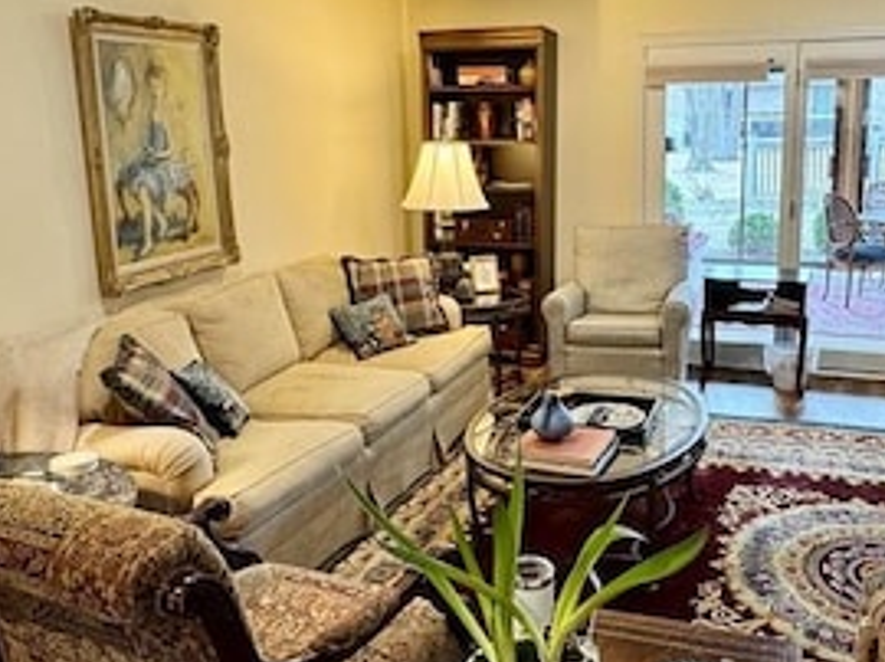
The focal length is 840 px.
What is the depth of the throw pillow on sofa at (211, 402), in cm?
293.6
